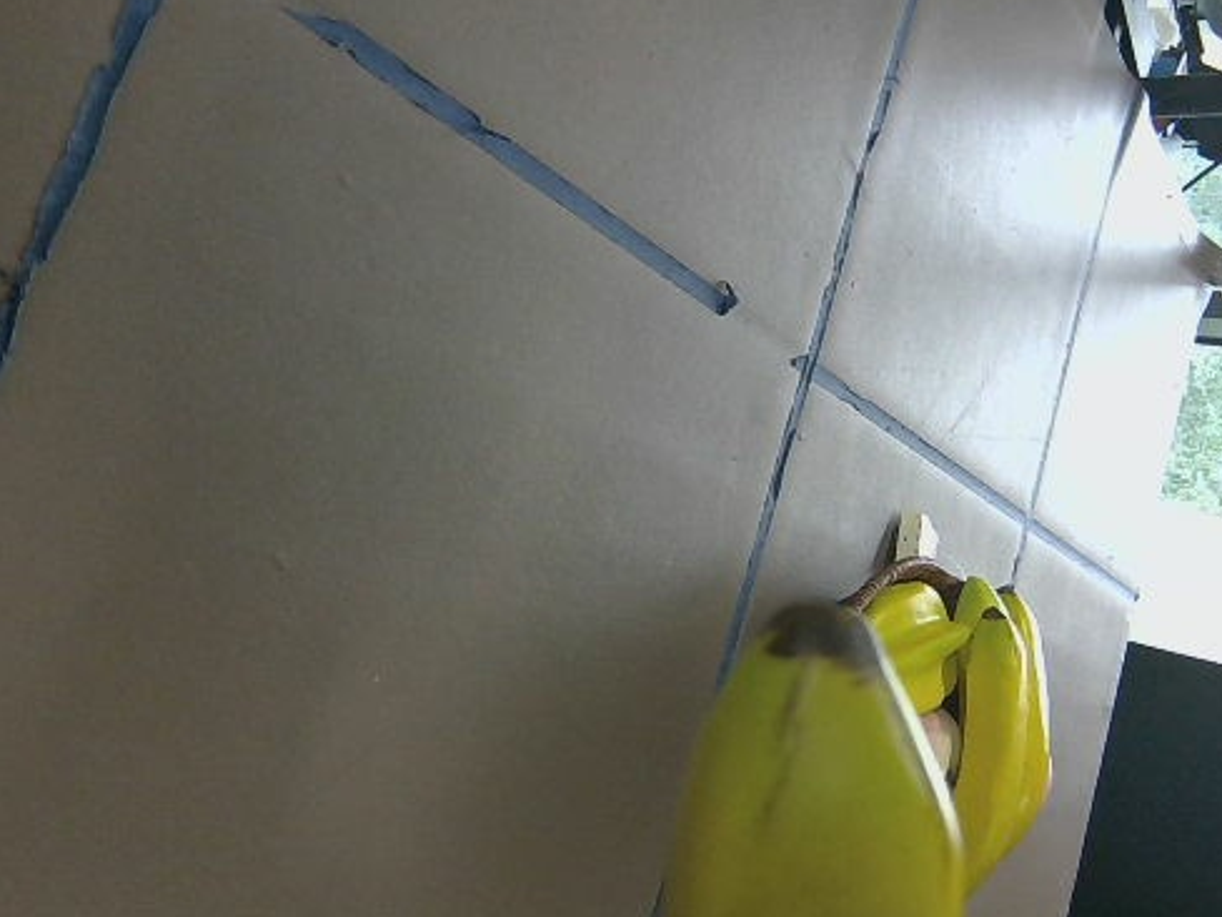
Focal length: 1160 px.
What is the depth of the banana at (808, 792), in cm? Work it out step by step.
Real size ≈ 2.9 cm
Edges: (687, 792), (947, 792)
Size in pixels = 947 - 687 = 260 px
Distance from the camera = focal length * real size / size in pixels = 1160 * 2.9 / 260 = 12.9 cm
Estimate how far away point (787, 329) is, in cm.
61.0
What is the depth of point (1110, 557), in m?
1.155
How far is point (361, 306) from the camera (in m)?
0.390
